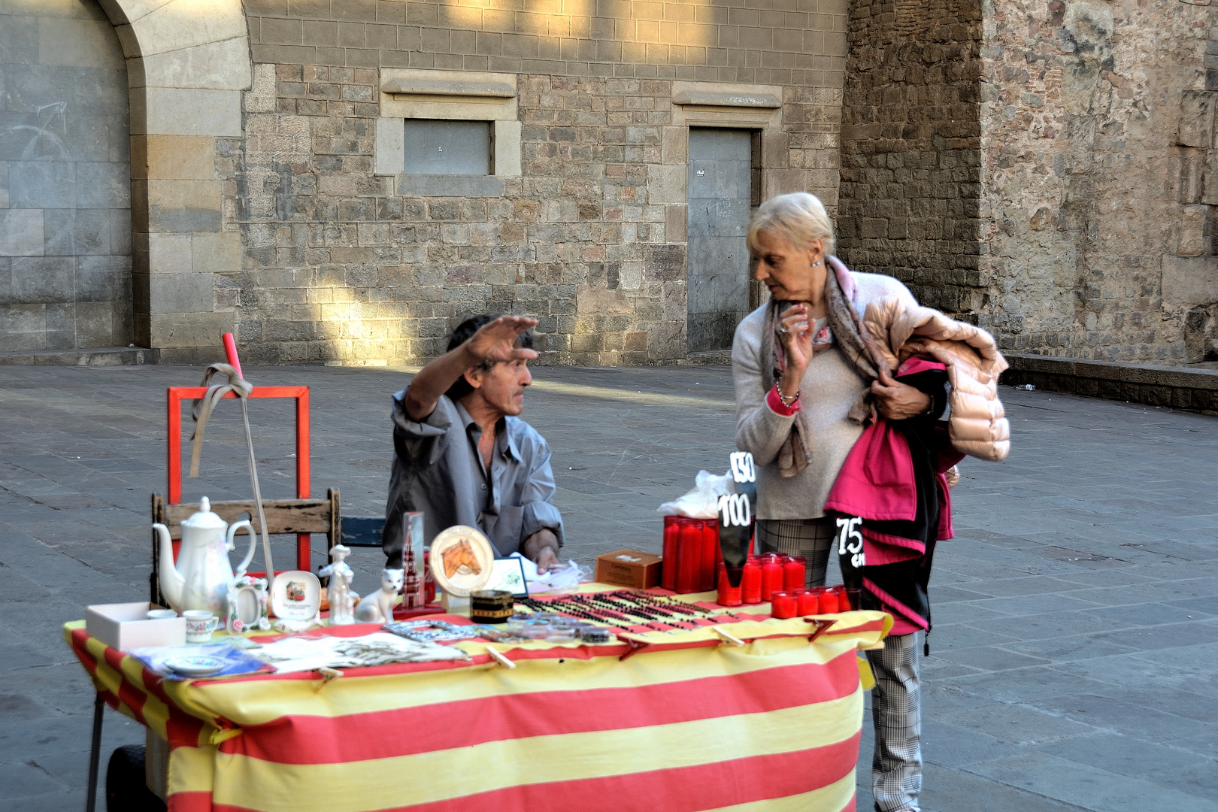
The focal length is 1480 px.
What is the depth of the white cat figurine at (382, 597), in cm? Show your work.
Edge pixels: (386, 569), (373, 622)
Real span ≈ 11.2 cm
Span in the image = sqrt((386 - 373)^2 + (622 - 569)^2) = 55 px
Depth = focal length * real span / span in the image = 1480 * 11.2 / 55 = 301.4 cm
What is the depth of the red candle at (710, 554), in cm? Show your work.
Edge pixels: (710, 519), (710, 590)
Real span ≈ 15.8 cm
Span in the image = 590 - 519 = 71 px
Depth = focal length * real span / span in the image = 1480 * 15.8 / 71 = 329.4 cm
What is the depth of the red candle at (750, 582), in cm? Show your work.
Edge pixels: (752, 555), (752, 604)
Real span ≈ 10.5 cm
Span in the image = 604 - 555 = 49 px
Depth = focal length * real span / span in the image = 1480 * 10.5 / 49 = 317.1 cm
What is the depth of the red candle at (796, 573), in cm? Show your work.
Edge pixels: (793, 555), (793, 590)
Real span ≈ 7.6 cm
Span in the image = 590 - 555 = 35 px
Depth = focal length * real span / span in the image = 1480 * 7.6 / 35 = 321.4 cm
